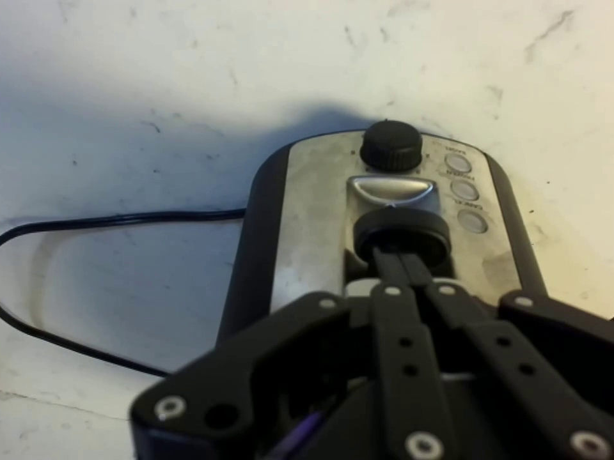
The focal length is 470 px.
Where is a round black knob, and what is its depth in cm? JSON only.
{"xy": [392, 139], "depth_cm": 21.3}
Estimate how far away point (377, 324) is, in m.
0.107
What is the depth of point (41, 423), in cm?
51.3
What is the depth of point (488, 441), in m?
0.080
